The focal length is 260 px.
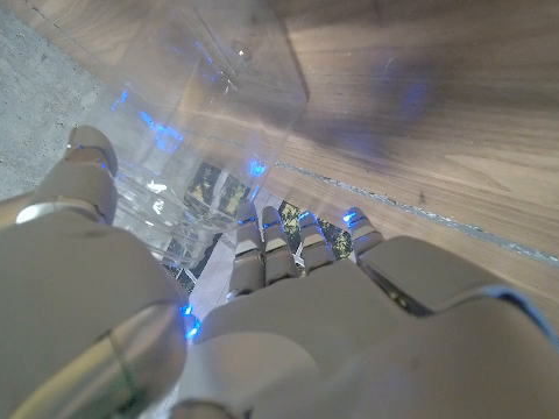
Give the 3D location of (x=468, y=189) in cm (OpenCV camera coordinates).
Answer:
(11.9, -1.2, 16.9)

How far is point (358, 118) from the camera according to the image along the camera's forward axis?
0.549ft

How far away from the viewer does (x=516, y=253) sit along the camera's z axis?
0.21 metres

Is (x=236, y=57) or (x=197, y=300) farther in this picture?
(x=197, y=300)

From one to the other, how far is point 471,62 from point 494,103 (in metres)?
0.02

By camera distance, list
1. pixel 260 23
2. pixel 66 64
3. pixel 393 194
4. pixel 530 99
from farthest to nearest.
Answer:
1. pixel 66 64
2. pixel 393 194
3. pixel 260 23
4. pixel 530 99

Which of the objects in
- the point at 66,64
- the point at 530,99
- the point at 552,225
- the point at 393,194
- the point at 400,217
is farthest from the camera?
the point at 66,64

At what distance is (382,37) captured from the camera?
0.11m

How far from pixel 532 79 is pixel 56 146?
835 mm

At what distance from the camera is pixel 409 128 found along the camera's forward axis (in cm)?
14.8

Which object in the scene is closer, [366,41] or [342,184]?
[366,41]

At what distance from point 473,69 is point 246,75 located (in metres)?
0.10

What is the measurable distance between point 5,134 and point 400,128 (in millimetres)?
792

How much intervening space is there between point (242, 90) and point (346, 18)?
0.210 ft

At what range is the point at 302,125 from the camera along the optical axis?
222mm

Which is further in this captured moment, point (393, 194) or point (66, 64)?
point (66, 64)

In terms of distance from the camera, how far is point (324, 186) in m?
0.35

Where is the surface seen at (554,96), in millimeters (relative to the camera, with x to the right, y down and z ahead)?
(93, -35, 92)

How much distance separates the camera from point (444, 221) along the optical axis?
23.3cm

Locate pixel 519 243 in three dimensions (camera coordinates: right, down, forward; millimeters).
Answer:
(173, 23, 193)

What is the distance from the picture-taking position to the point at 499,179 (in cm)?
14.5

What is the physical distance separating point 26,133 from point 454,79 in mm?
811

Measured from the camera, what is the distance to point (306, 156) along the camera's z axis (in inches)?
11.23
